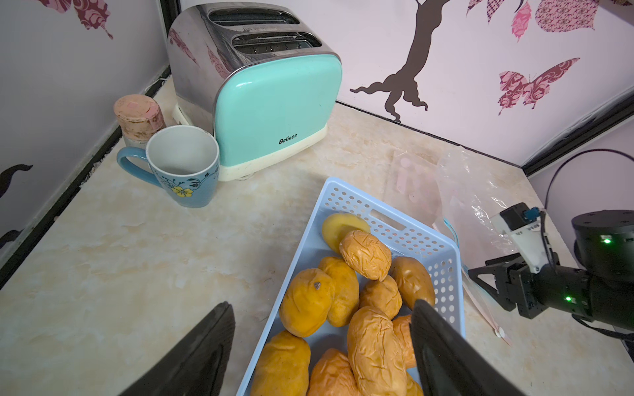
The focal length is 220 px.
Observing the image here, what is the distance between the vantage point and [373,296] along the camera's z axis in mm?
318

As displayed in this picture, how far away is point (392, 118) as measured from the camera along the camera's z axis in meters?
0.708

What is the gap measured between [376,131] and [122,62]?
570 mm

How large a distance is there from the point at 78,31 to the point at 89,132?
0.462 feet

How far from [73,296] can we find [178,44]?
0.320 meters

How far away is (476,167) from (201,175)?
75.4 centimetres

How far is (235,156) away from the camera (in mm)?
353

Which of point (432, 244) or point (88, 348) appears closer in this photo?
point (88, 348)

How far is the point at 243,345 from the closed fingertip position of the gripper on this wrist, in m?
0.253

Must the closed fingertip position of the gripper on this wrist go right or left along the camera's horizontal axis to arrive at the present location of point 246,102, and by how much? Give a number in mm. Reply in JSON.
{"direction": "left", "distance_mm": 96}

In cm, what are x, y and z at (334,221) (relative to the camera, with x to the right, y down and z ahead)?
(2.3, 4.8, 35.9)

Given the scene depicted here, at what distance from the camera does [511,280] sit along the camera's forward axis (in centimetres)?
33.2

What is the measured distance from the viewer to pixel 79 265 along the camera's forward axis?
10.79 inches

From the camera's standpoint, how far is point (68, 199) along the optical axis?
33.5 cm

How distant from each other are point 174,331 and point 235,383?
9.4 cm

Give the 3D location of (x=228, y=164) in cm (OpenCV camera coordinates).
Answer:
(-14.7, -3.9, 35.7)

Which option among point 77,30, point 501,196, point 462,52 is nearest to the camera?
point 77,30

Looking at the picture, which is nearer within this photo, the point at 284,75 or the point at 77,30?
the point at 284,75

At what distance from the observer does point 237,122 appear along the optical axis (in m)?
0.305

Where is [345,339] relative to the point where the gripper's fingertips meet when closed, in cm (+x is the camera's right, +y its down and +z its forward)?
(3.7, 14.9, 22.1)

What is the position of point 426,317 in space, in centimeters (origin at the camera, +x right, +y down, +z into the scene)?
(4.0, 4.5, 8.3)

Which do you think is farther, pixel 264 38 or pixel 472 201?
pixel 472 201

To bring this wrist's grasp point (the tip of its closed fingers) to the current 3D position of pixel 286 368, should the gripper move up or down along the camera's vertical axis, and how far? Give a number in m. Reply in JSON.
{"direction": "down", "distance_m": 0.130}

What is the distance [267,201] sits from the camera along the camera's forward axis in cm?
39.9

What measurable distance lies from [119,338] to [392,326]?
32.0 centimetres

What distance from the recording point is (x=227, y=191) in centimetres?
38.3

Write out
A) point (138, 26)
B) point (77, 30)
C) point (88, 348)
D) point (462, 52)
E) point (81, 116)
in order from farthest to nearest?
point (462, 52), point (138, 26), point (81, 116), point (77, 30), point (88, 348)
